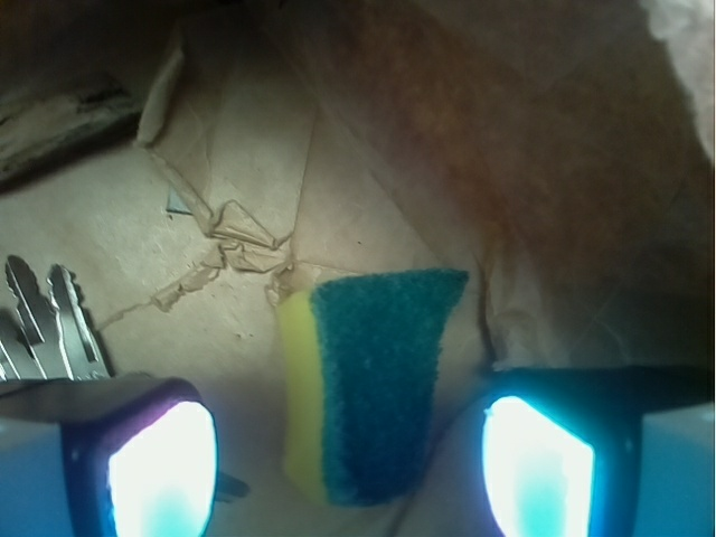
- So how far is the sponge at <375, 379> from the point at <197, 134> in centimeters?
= 8.7
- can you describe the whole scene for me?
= a yellow and blue-green sponge sits on a crinkled brown paper-like surface, with some silver keys off to the left. two gripper fingers with brightly glowing tips come in from the lower corners, and the edges of the view are fairly dark.
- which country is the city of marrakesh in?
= morocco
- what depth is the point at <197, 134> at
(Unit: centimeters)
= 10.9
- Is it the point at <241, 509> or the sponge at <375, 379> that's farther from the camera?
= point at <241, 509>
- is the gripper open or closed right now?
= it's open, with a clear gap between the two fingers.
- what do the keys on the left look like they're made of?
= they look like they're made of shiny silver metal.
